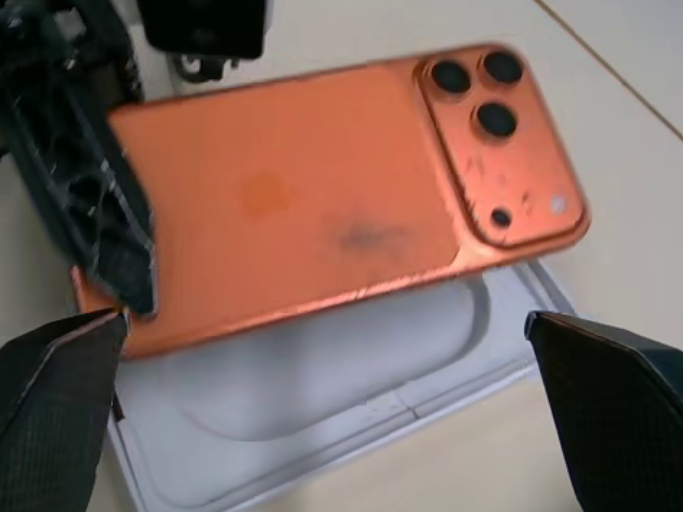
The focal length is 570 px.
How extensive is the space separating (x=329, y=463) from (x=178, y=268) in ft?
0.288

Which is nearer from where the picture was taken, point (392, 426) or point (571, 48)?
point (392, 426)

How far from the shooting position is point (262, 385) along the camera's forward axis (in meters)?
0.192

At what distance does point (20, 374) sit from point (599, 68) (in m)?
0.341

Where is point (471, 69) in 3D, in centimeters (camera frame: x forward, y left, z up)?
(18.3, -4.0, 5.8)

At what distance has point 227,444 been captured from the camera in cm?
18.1

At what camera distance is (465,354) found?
0.214 metres

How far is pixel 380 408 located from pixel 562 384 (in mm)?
111

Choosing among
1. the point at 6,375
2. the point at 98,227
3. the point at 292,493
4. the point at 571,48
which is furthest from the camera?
the point at 571,48

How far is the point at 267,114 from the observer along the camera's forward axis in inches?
6.30

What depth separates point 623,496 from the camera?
0.074 m

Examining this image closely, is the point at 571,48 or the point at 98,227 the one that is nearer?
the point at 98,227

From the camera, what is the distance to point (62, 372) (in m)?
0.070

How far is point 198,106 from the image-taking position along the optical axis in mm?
156

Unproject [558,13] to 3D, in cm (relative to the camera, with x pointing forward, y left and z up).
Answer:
(34.0, -12.2, 13.7)

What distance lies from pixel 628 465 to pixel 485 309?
0.155m

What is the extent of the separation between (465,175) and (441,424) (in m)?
0.087

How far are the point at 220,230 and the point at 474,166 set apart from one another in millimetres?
77

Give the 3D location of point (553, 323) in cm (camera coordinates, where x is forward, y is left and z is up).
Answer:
(9.7, -3.5, -1.1)

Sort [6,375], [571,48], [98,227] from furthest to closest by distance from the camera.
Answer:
1. [571,48]
2. [98,227]
3. [6,375]

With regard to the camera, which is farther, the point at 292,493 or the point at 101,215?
the point at 292,493

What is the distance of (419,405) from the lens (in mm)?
199

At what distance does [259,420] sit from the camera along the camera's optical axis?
0.186 metres
